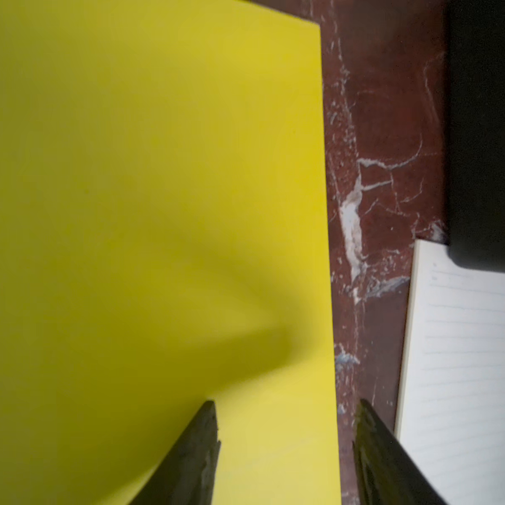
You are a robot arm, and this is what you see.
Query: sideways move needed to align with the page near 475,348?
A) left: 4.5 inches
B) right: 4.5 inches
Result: B) right: 4.5 inches
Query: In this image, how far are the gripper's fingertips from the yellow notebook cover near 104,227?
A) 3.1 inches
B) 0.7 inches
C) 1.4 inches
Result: A) 3.1 inches
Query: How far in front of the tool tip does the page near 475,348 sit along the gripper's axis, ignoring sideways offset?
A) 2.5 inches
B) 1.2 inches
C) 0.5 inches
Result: A) 2.5 inches
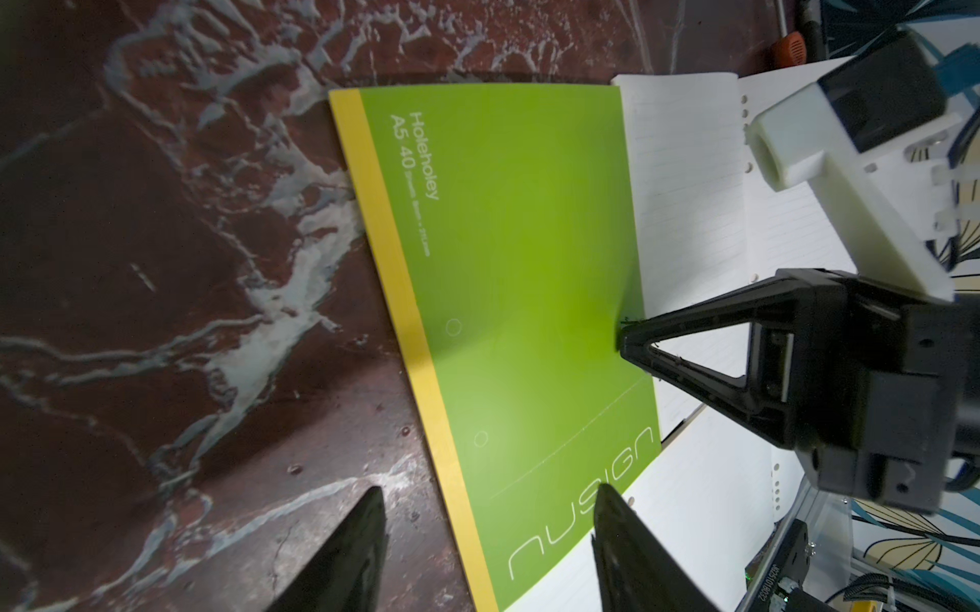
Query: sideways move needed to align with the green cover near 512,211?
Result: Right: 0.4 inches
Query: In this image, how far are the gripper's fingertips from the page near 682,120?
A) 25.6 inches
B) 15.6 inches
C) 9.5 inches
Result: C) 9.5 inches
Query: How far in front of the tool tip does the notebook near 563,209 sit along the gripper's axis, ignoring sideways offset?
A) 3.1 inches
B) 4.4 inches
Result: B) 4.4 inches
